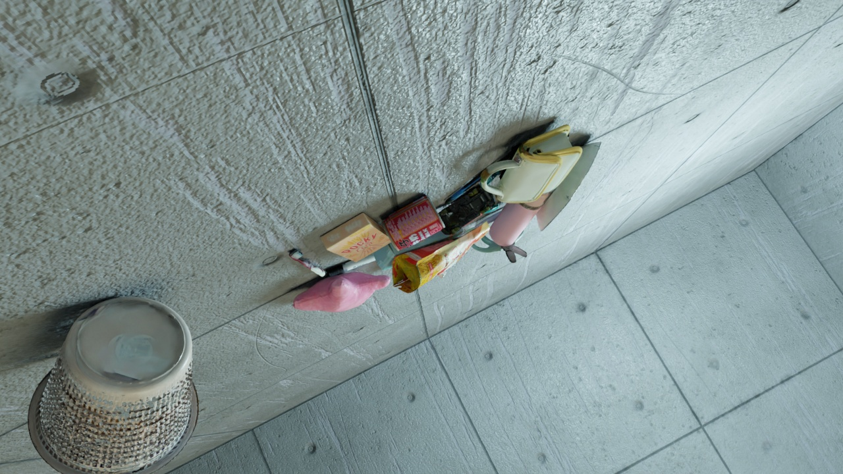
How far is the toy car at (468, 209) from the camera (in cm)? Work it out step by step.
Edges: (441, 230), (494, 197)
Real span ≈ 11.8 cm
Apparent span = √((494 - 441)² + (230 - 197)²) = 62 px
Focal length ≈ 600 px
Depth = focal length · real span / apparent span = 600 · 11.8 / 62 = 114.2 cm
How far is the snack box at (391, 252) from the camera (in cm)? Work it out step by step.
Edges: (378, 266), (460, 230)
Real span ≈ 17.6 cm
Apparent span = √((460 - 378)² + (266 - 230)²) = 90 px
Depth = focal length · real span / apparent span = 600 · 17.6 / 90 = 117.3 cm
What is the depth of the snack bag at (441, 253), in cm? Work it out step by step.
Edges: (392, 268), (488, 232)
Real span ≈ 20.0 cm
Apparent span = √((488 - 392)² + (268 - 232)²) = 103 px
Depth = focal length · real span / apparent span = 600 · 20.0 / 103 = 116.5 cm
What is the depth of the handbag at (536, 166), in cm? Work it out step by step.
Edges: (481, 186), (569, 129)
Real span ≈ 18.4 cm
Apparent span = √((569 - 481)² + (186 - 129)²) = 105 px
Depth = focal length · real span / apparent span = 600 · 18.4 / 105 = 105.1 cm
